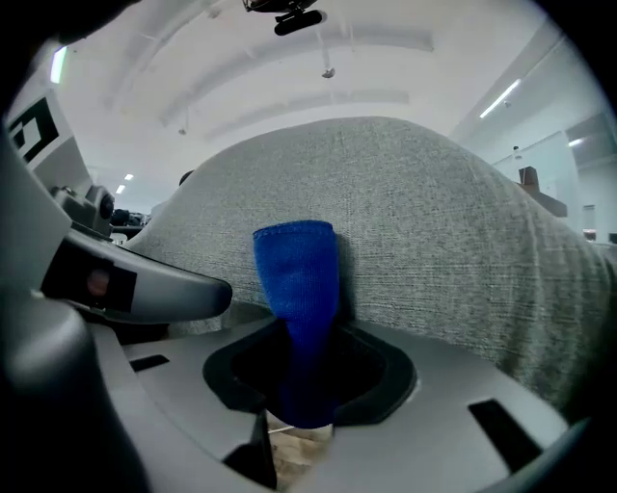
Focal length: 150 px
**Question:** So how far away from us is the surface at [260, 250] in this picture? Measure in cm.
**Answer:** Close to 9.3 centimeters.

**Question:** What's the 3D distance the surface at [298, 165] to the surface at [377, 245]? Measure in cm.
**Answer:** My estimate is 9.1 centimeters.

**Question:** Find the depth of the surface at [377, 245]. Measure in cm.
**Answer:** Roughly 8.4 centimeters from the viewpoint.

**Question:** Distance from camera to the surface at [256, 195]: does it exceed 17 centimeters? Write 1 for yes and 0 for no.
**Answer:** 0

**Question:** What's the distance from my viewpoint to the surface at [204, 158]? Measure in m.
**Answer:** Somewhere near 3.730 meters.

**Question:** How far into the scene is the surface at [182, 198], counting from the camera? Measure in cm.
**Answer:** That's 14.4 centimeters.

